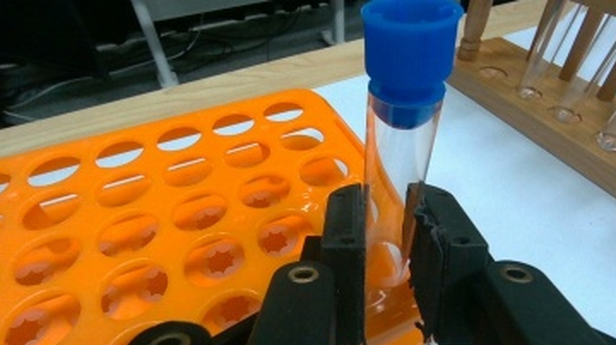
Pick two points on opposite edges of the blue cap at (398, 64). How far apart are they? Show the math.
Real span ~ 1.3 cm
Edges: (367, 64), (452, 64)
Apparent span = 452 - 367 = 85 px
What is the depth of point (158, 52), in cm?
135.6
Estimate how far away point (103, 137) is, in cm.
14.9
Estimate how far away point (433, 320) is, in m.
0.079
